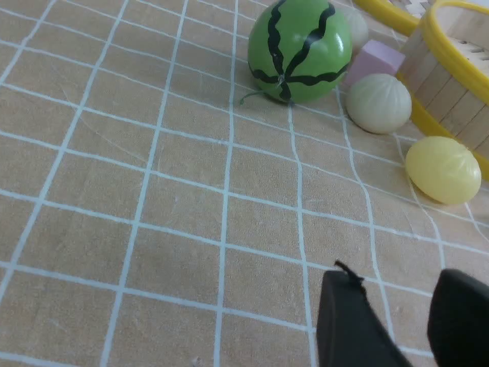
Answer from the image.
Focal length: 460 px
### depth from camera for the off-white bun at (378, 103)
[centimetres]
36.2 cm

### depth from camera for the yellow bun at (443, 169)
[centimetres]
32.2 cm

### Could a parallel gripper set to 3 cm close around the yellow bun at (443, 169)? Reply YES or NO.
NO

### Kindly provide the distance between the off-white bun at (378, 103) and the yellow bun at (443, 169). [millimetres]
74 mm

